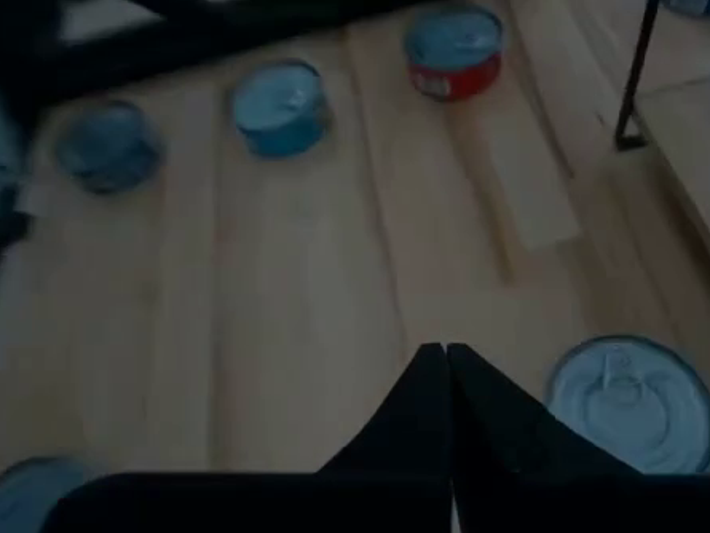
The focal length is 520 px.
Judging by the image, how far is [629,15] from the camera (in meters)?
0.450

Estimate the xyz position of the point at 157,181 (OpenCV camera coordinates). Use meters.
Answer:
(-0.176, -0.076, 0.480)

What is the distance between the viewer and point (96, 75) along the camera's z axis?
560 millimetres

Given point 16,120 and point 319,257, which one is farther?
point 16,120

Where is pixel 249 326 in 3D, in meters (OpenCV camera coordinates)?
(-0.074, 0.043, 0.377)

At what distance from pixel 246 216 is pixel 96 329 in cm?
14.3

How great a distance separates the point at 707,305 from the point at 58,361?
1.489ft

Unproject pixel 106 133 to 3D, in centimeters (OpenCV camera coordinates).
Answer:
(-22.1, -11.8, 48.1)

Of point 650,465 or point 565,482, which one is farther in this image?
point 650,465

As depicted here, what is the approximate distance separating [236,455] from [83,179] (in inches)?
11.42

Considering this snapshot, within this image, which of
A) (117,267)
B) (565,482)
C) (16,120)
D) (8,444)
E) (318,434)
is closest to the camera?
(565,482)

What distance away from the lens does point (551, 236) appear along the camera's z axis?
0.355m

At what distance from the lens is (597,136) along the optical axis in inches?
15.33

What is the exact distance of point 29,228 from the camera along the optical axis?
0.486 meters

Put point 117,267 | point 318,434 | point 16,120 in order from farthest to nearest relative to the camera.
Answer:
point 16,120 → point 117,267 → point 318,434

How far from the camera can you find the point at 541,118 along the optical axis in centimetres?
41.2

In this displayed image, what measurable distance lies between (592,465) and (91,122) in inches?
21.15

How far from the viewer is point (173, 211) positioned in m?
0.456

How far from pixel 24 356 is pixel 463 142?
1.248 feet

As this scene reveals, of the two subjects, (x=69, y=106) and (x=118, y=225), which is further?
(x=69, y=106)

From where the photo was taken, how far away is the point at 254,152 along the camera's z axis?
463 millimetres

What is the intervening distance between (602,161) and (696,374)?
0.589 ft

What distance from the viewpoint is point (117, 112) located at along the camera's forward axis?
49.3 cm
